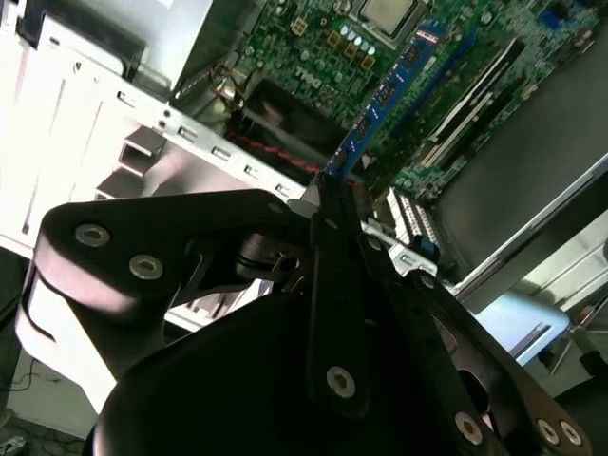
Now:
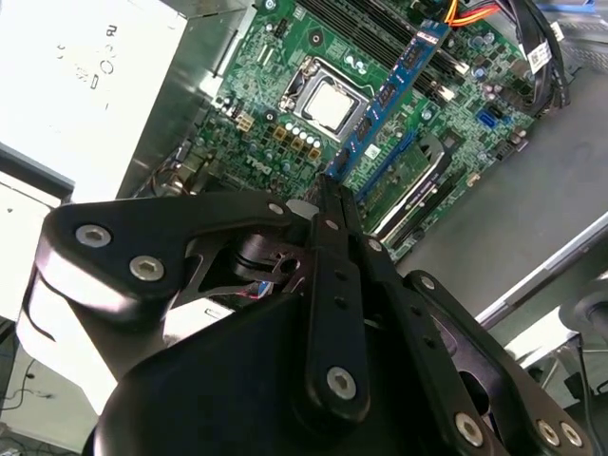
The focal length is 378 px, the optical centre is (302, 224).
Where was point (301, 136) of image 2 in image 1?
[356, 41]
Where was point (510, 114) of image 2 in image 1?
[574, 15]
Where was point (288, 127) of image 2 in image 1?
[343, 32]
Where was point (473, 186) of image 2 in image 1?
[529, 99]
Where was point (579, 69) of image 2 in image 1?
out of view
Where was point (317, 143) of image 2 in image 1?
[372, 50]
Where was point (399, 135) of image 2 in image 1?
[457, 39]
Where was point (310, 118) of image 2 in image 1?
[366, 21]
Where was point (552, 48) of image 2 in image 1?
out of view
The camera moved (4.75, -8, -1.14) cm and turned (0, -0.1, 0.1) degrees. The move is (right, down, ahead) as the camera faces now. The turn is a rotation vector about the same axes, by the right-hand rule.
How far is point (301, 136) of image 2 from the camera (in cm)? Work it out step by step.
In image 1: (356, 41)
Lens distortion: small
Without the rotation = (356, 41) rotated by (0, 0.1, -0.1) degrees = (356, 41)
Shift in y = 41 - 136 = -95 px
Pixels from centre = 41 - 224 = -183 px
Depth = (focal length · move down - pixels from centre · move ahead) / shift = (378 · (-8) - (-183) · (-1.14)) / (-95) = (-3024 - 208.62) / (-95) = -3232.62 / (-95) = 34.0 cm
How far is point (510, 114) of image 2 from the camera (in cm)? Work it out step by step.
In image 1: (574, 15)
Lens distortion: small
Without the rotation = (574, 15) rotated by (0, 0.1, -0.1) degrees = (575, 14)
Shift in y = 14 - 114 = -100 px
Pixels from centre = 14 - 224 = -210 px
Depth = (focal length · move down - pixels from centre · move ahead) / shift = (378 · (-8) - (-210) · (-1.14)) / (-100) = (-3024 - 239.4) / (-100) = -3263.4 / (-100) = 32.6 cm
